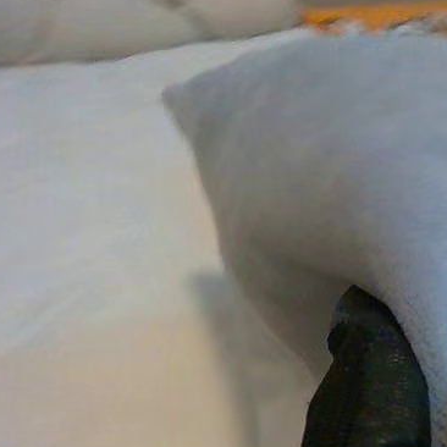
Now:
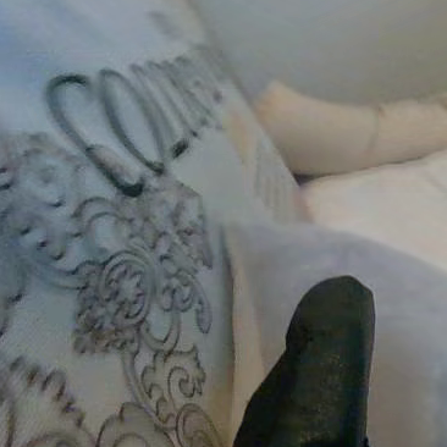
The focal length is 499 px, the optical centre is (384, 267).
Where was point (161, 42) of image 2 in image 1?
out of view
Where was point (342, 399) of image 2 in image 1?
on the gripper
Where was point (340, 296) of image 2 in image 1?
on the gripper
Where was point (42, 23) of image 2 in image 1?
out of view
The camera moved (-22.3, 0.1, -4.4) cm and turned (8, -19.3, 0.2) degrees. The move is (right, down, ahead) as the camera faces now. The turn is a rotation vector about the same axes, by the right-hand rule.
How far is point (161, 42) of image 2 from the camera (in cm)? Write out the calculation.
Match in image 1: out of view, so can't triangulate
Depth by eye ≈ 36.8 cm
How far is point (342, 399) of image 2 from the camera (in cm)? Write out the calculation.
Match in image 1: it moves with the camera, so can't triangulate
Depth by eye ≈ 6.6 cm
